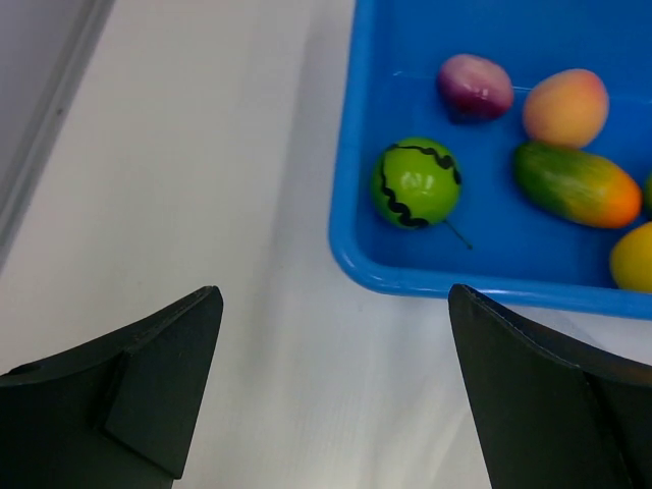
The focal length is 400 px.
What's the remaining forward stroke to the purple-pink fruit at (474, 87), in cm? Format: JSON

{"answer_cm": 28.1}

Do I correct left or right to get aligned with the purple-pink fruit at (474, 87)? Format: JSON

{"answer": "right"}

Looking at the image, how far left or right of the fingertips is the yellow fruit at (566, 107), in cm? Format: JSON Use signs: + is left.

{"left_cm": -21.5}

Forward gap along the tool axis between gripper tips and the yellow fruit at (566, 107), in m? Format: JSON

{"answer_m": 0.254}

